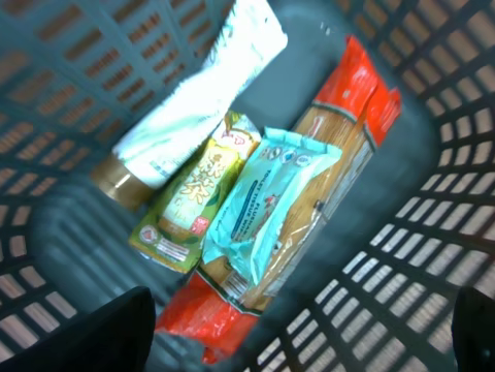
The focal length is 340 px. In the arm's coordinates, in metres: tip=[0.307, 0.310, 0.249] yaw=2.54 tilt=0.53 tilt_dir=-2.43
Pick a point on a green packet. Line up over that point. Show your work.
Green packet: pixel (171, 227)
Going straight down, the gripper lands at: (265, 244)
Gap right in the picture ≈ -0.071 m
Gap up in the picture ≈ 0.010 m
Picture right, in the arm's axes = (cos(yaw), sin(yaw)) = (cos(2.54), sin(2.54)) = (-0.824, 0.566)
Picture up, in the arm's axes = (-sin(yaw), cos(yaw)) = (-0.566, -0.824)
Move = gap right × picture right + gap up × picture up = -0.071 × (-0.824, 0.566) + 0.010 × (-0.566, -0.824) = (0.053, -0.048) m
New position = tip + move = (0.307, 0.310) + (0.053, -0.048) = (0.360, 0.262) m
Length of the move = √(0.053² + (-0.048)²) = 0.072 m
Lined up to begin with (within 0.02 m)? 0.072 ≥ 0.02, so no
